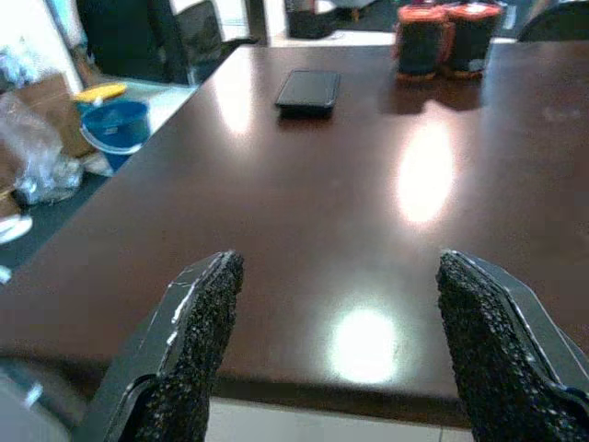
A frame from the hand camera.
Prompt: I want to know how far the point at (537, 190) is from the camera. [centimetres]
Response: 30.6 centimetres

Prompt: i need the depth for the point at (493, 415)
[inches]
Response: 2.9 inches

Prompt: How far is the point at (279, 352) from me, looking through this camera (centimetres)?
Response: 20.2 centimetres

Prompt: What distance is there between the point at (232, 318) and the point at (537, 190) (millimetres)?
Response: 299 millimetres

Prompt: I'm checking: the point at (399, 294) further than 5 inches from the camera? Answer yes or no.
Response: Yes

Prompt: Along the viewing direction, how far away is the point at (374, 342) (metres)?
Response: 0.205 metres

